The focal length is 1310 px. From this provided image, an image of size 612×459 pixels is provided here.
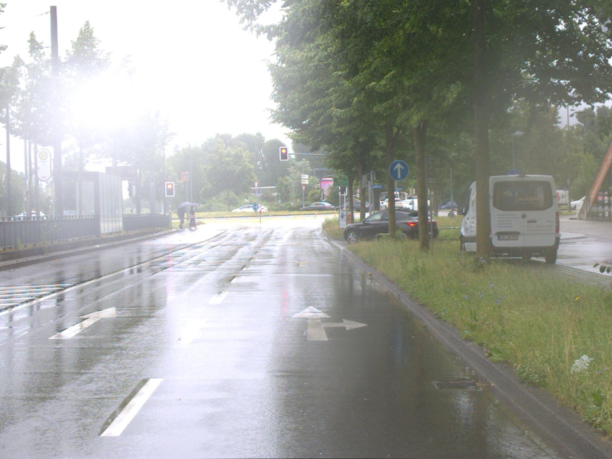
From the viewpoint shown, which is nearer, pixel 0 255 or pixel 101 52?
pixel 0 255

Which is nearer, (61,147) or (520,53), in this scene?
(520,53)

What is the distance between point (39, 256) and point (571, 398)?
30591 mm

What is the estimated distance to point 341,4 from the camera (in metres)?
20.9

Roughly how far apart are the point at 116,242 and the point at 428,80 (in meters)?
30.3

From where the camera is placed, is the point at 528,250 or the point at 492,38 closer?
the point at 492,38

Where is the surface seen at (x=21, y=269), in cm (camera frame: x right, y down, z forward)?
(-723, 101, 3329)

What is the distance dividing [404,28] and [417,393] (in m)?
17.5

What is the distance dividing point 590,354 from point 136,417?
3.48 metres

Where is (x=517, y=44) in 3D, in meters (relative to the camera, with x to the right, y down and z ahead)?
(3.41, -2.97, 21.13)

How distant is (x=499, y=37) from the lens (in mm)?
22579

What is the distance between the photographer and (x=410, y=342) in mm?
38126

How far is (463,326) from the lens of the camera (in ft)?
50.8

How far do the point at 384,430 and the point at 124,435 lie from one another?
1156 inches

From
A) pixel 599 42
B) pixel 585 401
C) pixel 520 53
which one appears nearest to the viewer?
pixel 585 401

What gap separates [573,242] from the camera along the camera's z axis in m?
33.8

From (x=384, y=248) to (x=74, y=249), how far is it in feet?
38.5

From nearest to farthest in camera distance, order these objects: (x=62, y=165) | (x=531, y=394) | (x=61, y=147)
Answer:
(x=531, y=394) → (x=61, y=147) → (x=62, y=165)

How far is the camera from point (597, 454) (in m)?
7.83

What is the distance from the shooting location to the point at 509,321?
1282 centimetres

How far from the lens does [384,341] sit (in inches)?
1505

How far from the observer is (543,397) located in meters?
10.0

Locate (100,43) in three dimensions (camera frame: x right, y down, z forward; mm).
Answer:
(-8247, -7422, 52615)
